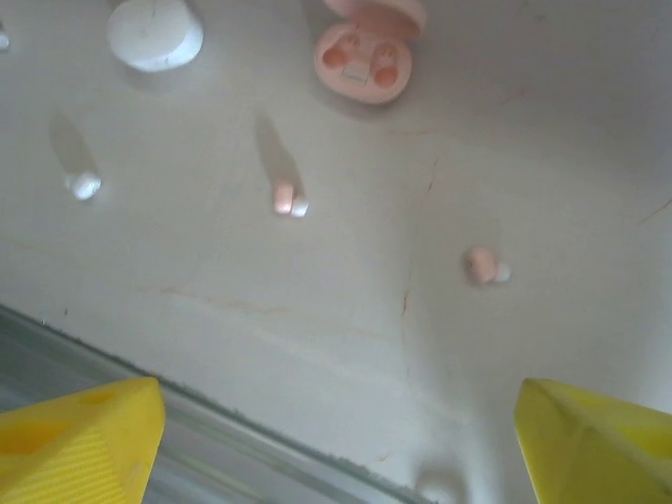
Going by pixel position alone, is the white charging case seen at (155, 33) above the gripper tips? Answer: yes
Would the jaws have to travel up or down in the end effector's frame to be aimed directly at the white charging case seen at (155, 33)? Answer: up
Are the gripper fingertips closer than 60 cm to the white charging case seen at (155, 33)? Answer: yes
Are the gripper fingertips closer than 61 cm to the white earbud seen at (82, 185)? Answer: yes
